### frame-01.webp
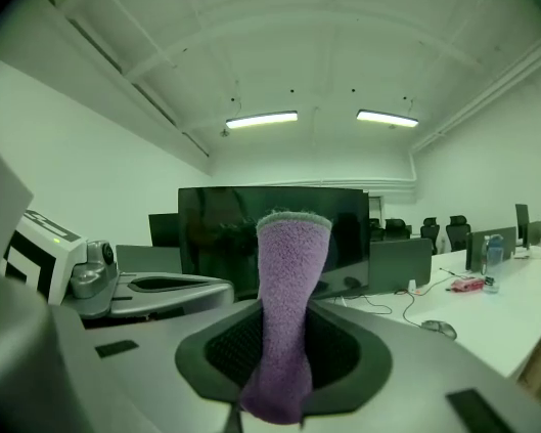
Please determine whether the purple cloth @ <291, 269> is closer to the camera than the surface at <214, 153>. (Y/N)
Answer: Y.
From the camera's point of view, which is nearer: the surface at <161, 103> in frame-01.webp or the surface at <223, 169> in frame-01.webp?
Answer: The surface at <161, 103> in frame-01.webp.
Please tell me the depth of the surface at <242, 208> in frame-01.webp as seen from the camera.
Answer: 0.43m.
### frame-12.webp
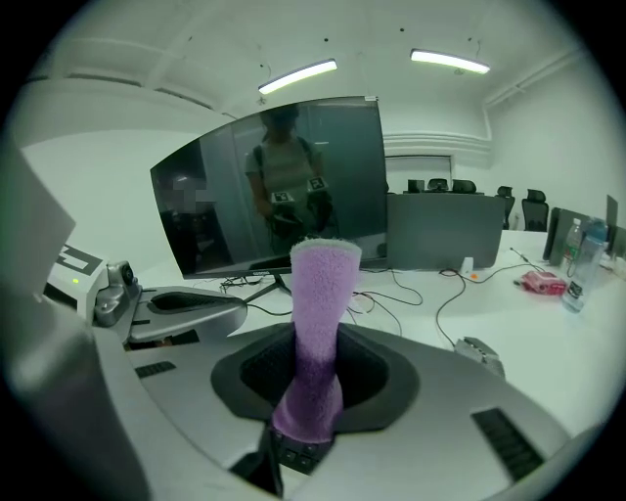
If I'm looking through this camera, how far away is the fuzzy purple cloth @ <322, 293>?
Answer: 0.10m.
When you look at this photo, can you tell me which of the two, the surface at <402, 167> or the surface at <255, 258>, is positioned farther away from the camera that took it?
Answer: The surface at <402, 167>.
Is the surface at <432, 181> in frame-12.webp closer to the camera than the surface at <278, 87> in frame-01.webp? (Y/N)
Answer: Y.
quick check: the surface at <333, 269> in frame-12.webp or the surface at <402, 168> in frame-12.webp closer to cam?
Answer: The surface at <333, 269> in frame-12.webp.
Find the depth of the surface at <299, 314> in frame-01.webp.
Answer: 0.08m.
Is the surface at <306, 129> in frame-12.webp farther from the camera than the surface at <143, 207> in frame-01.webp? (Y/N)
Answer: N.
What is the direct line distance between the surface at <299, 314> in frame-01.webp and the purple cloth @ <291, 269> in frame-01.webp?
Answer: 0.03m.
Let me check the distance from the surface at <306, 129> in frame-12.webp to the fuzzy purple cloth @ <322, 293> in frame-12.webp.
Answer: 0.30m.
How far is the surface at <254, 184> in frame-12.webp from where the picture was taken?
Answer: 0.28m.
